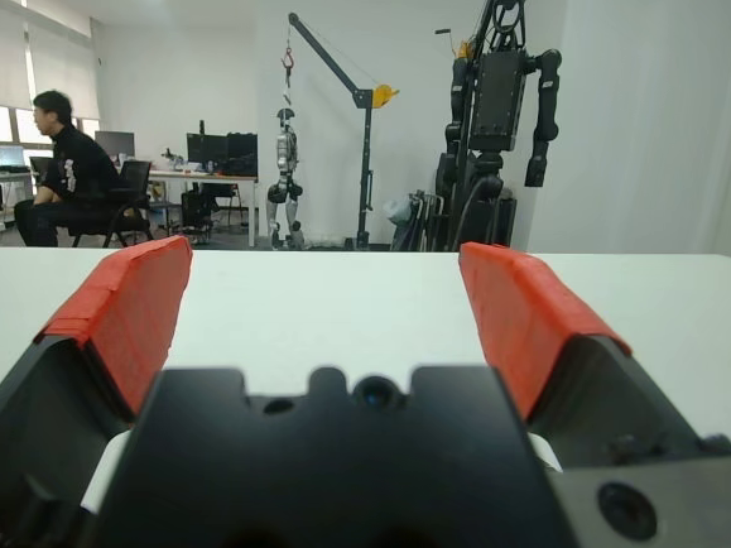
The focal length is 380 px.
Question: What is the depth value of point (605, 177)?
Answer: 2.73m

Question: whats closer to the camera point (678, 94) or point (22, 91)
Answer: point (678, 94)

Question: Estimate depth: point (597, 19).
Answer: 2.48m

Question: How far is point (397, 174) from where the picture was taken?
Answer: 3.09m

Question: What's the range from the camera to point (721, 140)?
Answer: 2.63m

